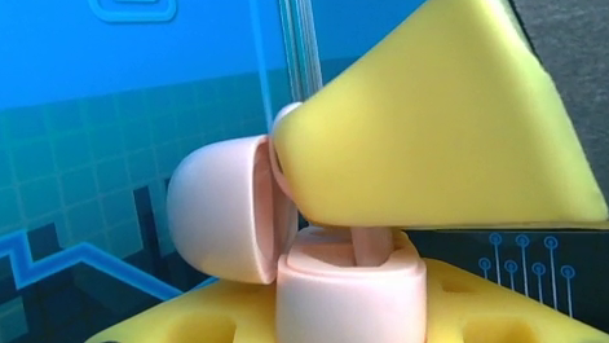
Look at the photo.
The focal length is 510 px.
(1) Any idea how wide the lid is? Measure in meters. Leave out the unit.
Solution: 0.017
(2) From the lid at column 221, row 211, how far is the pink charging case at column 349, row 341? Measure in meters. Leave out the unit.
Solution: 0.024
